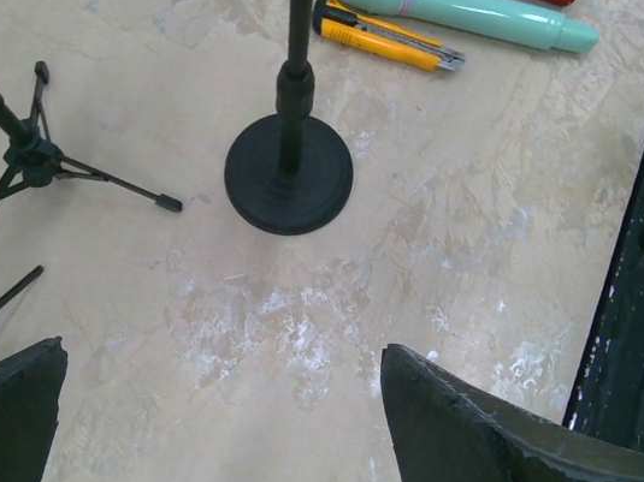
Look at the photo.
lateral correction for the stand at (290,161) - right
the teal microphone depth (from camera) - 454 mm
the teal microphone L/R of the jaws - right
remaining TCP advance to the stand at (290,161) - 258 mm
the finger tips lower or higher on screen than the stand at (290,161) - lower
